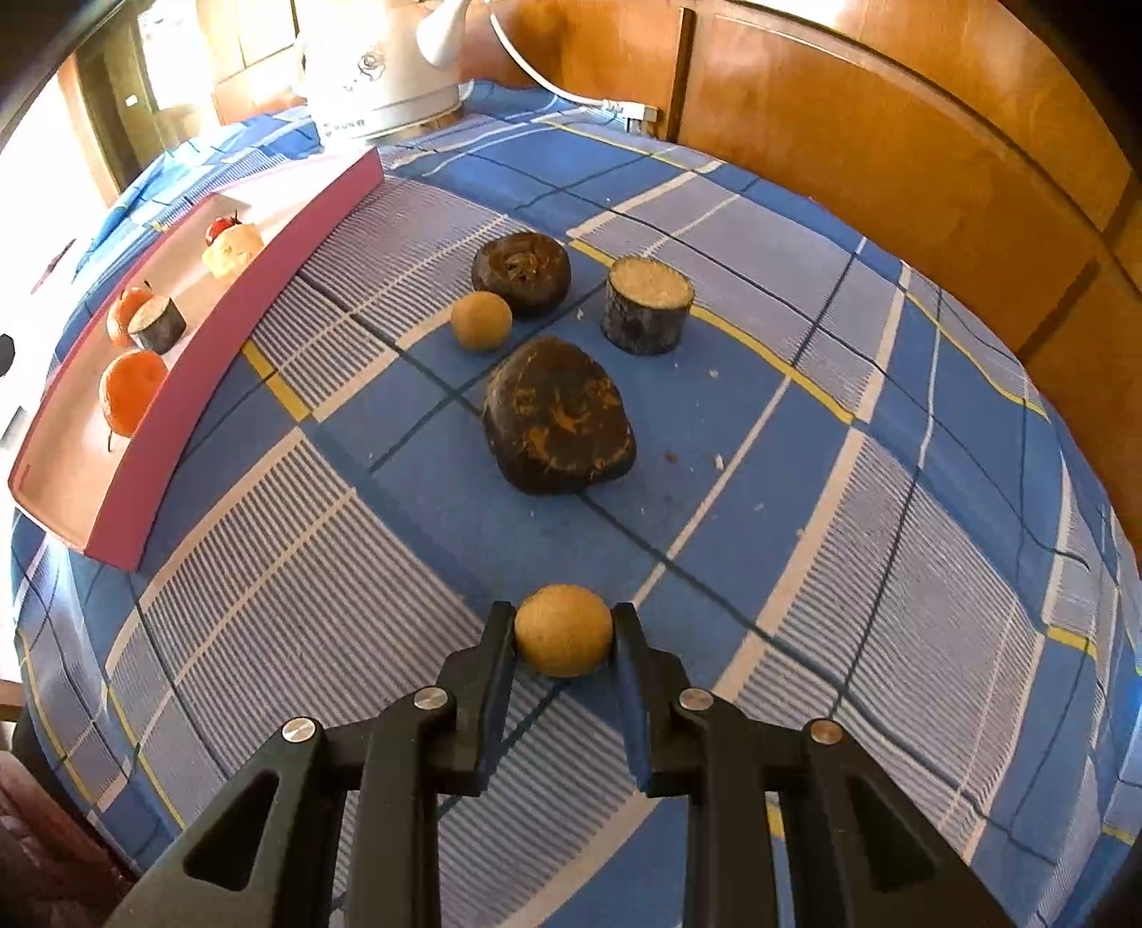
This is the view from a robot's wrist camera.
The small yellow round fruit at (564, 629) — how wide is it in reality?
2.5 cm
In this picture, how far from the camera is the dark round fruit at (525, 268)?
15.9 cm
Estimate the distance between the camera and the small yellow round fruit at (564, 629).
10.4 cm
